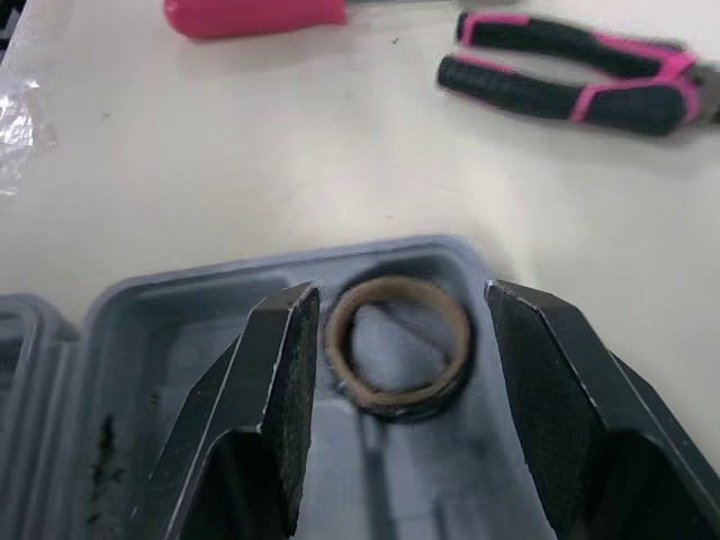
So how far away from us is the tape roll @ (388,396) in this picture (centimeters)? A rough figure will do. Format: JSON
Answer:
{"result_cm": 12}
Estimate the camera's range to the point at (82,358). Give it in centimeters. A rough figure will do. Format: JSON
Answer:
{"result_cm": 12}
Camera-to-pliers @ (563,91) range (centimeters)? A rough figure will do. Format: JSON
Answer:
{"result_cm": 17}
Where along the depth axis is the point at (191,233), counting from the camera (centimeters)? A rough figure will do. Format: JSON
Answer:
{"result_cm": 17}
What distance separates the tool case @ (136,384) from the camera (centimeters)? A rough figure will do. Format: JSON
Answer:
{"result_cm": 13}
What is the depth value of the point at (52,146) (centimeters)? A rough figure will do. Format: JSON
Answer:
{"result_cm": 20}
If you measured from the camera, would the point at (245,394) or the point at (348,24) be closer? Format: JSON
Answer:
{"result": "point at (245,394)"}
